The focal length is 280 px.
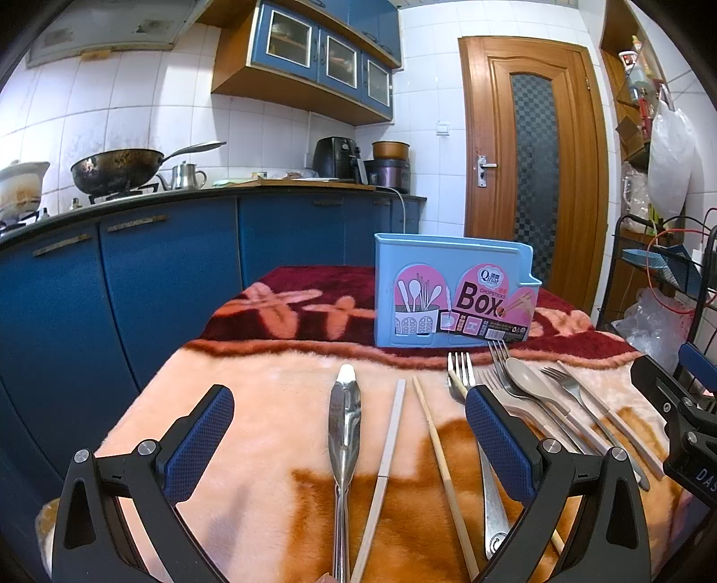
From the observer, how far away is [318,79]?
3.095 ft

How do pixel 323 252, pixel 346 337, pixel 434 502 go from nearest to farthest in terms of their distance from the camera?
pixel 434 502, pixel 346 337, pixel 323 252

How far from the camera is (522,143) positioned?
1.092 meters

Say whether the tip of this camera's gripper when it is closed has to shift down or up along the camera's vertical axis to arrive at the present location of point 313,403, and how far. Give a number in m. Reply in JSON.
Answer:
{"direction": "down", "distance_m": 0.036}

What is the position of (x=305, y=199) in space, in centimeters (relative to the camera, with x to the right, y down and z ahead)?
(-15.7, -35.6, 86.3)

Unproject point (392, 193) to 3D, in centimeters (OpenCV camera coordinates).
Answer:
(19.6, -55.8, 128.0)

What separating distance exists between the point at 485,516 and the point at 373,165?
162.6 cm

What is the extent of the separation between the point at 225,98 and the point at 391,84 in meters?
1.112

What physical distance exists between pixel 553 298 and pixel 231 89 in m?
1.406

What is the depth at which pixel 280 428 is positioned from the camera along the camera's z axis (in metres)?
0.168

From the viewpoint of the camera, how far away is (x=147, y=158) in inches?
20.66

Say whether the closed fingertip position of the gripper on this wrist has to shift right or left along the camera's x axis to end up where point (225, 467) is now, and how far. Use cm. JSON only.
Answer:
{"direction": "left", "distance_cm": 7.6}

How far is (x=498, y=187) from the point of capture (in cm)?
124.0

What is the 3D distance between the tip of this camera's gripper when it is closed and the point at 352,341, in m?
0.157

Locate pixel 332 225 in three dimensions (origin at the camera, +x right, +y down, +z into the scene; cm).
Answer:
(-7.5, -30.4, 100.7)

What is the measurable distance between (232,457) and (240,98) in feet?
4.771

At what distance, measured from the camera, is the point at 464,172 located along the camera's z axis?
1.397 meters

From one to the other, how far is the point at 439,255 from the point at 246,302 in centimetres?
27.0

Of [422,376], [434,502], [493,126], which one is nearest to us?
[434,502]

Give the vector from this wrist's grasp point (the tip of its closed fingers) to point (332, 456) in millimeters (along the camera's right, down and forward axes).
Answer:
(-11, 52, 14)

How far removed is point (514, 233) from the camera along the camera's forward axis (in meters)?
1.290

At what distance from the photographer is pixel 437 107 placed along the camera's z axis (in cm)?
132.5

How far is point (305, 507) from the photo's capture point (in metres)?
0.115

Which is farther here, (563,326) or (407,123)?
(407,123)

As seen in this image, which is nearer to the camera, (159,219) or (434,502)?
(434,502)

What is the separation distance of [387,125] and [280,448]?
192.5cm

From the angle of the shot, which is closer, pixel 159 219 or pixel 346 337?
pixel 346 337
